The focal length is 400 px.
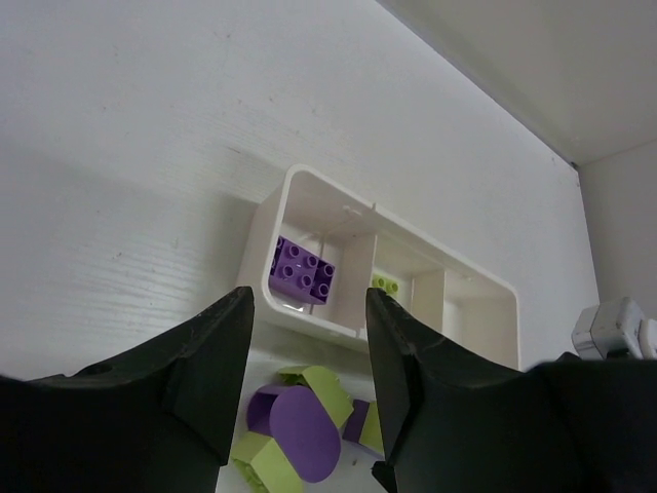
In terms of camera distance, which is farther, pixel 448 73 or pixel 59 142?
pixel 448 73

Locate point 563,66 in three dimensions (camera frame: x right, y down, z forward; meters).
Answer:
(0.337, -0.270, 0.576)

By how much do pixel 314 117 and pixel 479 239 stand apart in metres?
0.26

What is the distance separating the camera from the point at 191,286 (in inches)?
10.10

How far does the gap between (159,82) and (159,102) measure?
15 mm

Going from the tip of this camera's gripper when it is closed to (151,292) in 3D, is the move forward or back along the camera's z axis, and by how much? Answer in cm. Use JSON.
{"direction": "forward", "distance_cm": 9.1}

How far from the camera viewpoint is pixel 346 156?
1.230 ft

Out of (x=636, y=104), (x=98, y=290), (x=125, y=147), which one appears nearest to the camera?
(x=98, y=290)

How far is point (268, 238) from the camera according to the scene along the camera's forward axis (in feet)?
0.78

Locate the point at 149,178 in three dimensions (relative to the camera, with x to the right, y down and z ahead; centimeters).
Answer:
(-11.6, -4.7, 25.5)

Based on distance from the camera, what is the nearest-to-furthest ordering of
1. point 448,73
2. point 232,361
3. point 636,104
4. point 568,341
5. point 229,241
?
point 232,361, point 229,241, point 448,73, point 568,341, point 636,104

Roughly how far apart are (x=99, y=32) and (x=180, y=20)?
6.3cm

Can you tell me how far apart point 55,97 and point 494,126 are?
0.55 m

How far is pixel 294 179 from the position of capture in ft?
0.86

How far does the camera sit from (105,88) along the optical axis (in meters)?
0.25

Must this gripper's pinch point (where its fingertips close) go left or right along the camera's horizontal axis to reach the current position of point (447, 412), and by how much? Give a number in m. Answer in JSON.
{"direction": "right", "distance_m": 0.022}

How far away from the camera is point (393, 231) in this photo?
31.0 cm

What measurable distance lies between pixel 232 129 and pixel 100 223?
0.393ft

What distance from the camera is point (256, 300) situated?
0.762ft

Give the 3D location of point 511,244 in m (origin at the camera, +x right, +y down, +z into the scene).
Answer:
(0.244, -0.010, 0.540)

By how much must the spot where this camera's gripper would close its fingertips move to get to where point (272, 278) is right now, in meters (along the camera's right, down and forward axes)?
(-0.034, 0.002, 0.125)

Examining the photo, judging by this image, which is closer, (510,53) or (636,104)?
(510,53)

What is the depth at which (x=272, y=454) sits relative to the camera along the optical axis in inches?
9.12

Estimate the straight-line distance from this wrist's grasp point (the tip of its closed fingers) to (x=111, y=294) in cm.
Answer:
14.2

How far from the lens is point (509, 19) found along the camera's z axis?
1.667 feet

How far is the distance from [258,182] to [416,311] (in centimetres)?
18.1

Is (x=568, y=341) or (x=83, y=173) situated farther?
(x=568, y=341)
